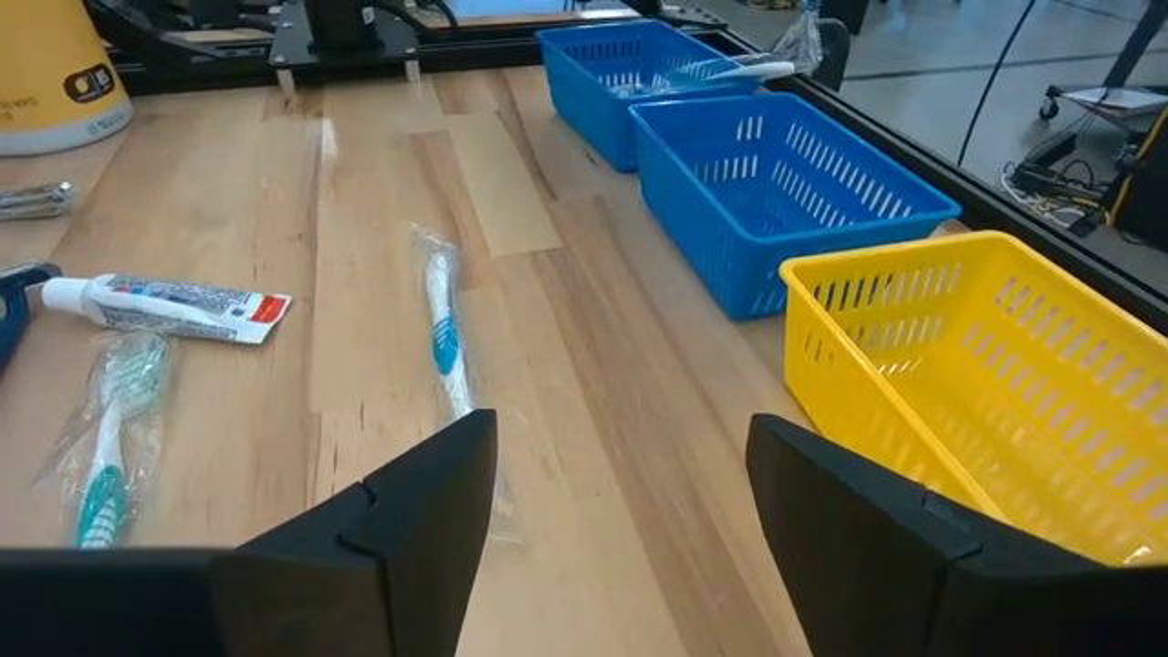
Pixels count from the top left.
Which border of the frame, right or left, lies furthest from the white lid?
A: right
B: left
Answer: A
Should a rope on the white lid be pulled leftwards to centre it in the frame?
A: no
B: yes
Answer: A
